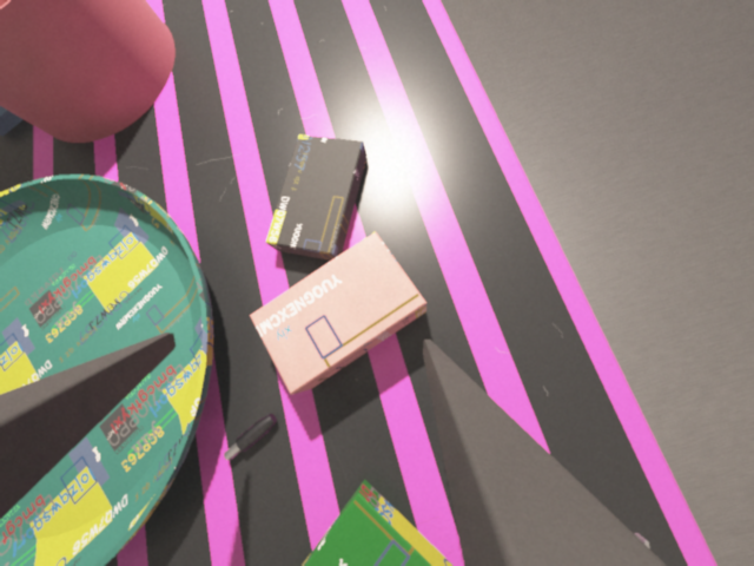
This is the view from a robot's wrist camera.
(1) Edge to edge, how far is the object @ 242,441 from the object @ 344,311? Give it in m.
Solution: 0.026
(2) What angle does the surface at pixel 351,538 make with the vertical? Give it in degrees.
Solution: 90
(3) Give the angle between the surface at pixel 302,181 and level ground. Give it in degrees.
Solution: 0
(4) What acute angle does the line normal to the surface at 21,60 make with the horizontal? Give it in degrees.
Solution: 0
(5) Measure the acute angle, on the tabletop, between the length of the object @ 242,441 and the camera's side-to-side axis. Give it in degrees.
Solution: 39
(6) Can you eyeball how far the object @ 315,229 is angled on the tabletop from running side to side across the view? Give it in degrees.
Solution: 77
